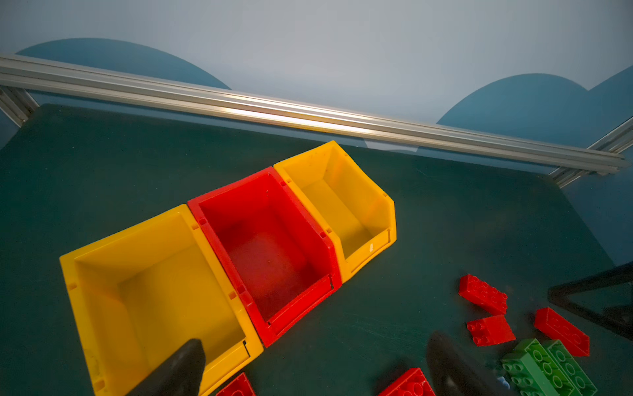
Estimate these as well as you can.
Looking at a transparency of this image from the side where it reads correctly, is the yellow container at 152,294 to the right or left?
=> left
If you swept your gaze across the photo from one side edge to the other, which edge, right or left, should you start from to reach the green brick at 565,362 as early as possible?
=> right
